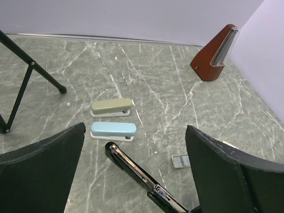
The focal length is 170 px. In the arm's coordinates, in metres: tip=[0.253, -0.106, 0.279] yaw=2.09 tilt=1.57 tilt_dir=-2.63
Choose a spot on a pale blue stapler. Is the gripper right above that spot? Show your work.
Pale blue stapler: pixel (113, 130)
Going straight down, the gripper lands at: (98, 196)
Gap right in the picture ≈ 0.007 m
Gap up in the picture ≈ 0.129 m
Picture right, in the arm's axes = (cos(yaw), sin(yaw)) = (cos(2.09), sin(2.09)) = (-0.496, 0.868)
Picture up, in the arm's axes = (-sin(yaw), cos(yaw)) = (-0.868, -0.496)
Move = gap right × picture right + gap up × picture up = 0.007 × (-0.496, 0.868) + 0.129 × (-0.868, -0.496) = (-0.115, -0.058) m
Goal = tip + move = (0.253, -0.106) + (-0.115, -0.058) = (0.138, -0.164) m
Distance to move = √((-0.115)² + (-0.058)²) = 0.129 m
Lined up (within 0.02 m)? 0.129 ≥ 0.02, so no
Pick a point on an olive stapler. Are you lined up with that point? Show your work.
Olive stapler: pixel (111, 107)
Going straight down, the gripper lands at: (98, 196)
Gap right in the picture ≈ -0.003 m
Gap up in the picture ≈ 0.194 m
Picture right, in the arm's axes = (cos(yaw), sin(yaw)) = (cos(2.09), sin(2.09)) = (-0.496, 0.868)
Picture up, in the arm's axes = (-sin(yaw), cos(yaw)) = (-0.868, -0.496)
Move = gap right × picture right + gap up × picture up = -0.003 × (-0.496, 0.868) + 0.194 × (-0.868, -0.496) = (-0.167, -0.099) m
Goal = tip + move = (0.253, -0.106) + (-0.167, -0.099) = (0.086, -0.205) m
Distance to move = √((-0.167)² + (-0.099)²) = 0.194 m
Lined up (within 0.02 m)? 0.194 ≥ 0.02, so no
